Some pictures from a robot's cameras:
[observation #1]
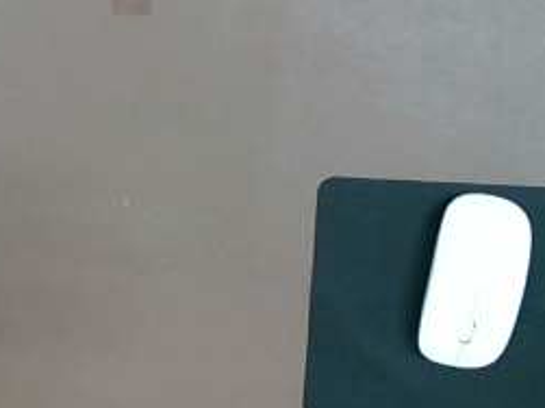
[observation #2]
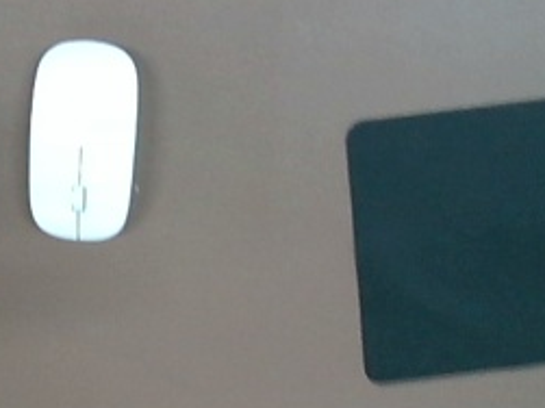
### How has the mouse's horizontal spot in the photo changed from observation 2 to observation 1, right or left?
Right

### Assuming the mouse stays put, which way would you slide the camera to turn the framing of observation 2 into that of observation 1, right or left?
Left

